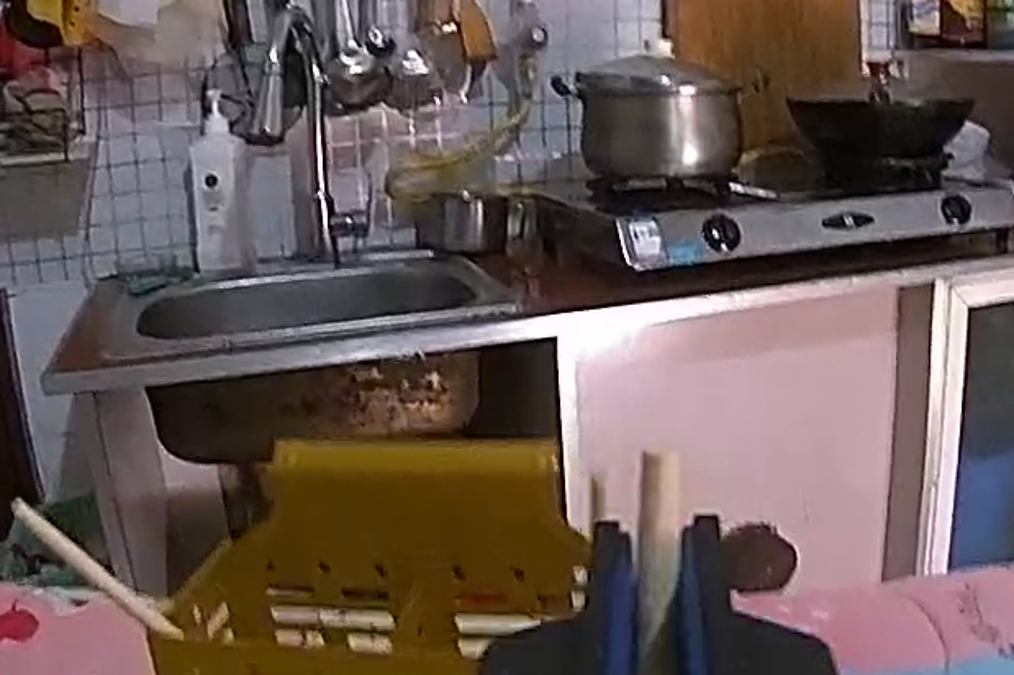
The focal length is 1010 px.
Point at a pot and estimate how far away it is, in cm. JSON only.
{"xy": [659, 120], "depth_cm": 141.7}
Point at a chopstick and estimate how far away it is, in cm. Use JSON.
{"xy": [140, 608], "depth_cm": 27.7}
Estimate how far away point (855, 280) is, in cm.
136.5
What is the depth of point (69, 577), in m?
1.240
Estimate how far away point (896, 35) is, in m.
2.025
